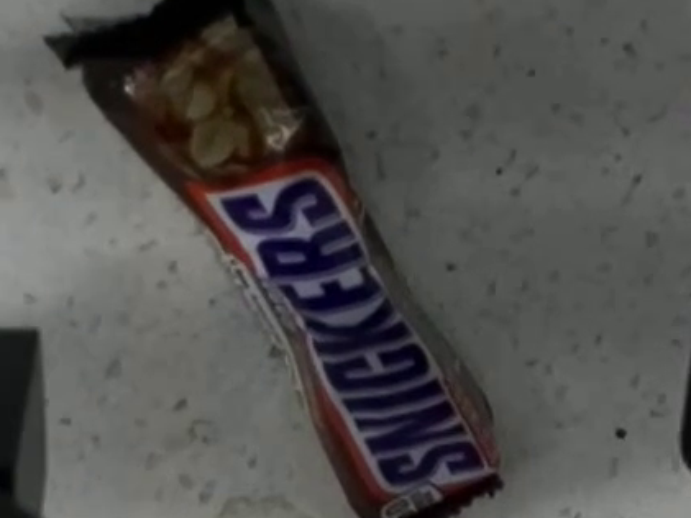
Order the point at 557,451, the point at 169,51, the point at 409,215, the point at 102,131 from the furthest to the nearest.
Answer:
the point at 557,451
the point at 409,215
the point at 102,131
the point at 169,51

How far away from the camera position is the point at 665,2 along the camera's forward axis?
23.1cm

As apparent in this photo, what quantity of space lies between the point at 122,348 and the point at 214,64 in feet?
0.22

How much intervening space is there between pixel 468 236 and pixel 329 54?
0.156 ft

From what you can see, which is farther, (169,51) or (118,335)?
(118,335)

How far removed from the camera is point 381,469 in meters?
0.23

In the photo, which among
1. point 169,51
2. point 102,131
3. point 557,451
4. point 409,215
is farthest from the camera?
point 557,451

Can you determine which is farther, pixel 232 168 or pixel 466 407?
pixel 466 407

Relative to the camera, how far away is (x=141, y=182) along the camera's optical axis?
21.7cm

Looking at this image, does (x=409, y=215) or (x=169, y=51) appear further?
(x=409, y=215)

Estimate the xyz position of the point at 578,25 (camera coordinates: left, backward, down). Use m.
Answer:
(-0.041, -0.228, -0.043)

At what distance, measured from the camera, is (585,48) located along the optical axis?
0.756 feet

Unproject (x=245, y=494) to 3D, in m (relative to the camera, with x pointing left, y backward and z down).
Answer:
(0.021, -0.250, 0.049)

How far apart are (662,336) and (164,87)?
0.13 m

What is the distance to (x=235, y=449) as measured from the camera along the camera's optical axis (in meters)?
0.24

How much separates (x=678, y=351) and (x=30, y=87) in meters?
0.15

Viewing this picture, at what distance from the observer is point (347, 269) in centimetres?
20.6

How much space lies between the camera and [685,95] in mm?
241

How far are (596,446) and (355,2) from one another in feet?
0.37

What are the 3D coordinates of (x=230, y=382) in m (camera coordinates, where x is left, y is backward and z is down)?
(0.023, -0.239, 0.025)

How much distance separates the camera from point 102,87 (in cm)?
18.8

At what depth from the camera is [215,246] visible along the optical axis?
0.734ft

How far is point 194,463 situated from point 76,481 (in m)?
0.02
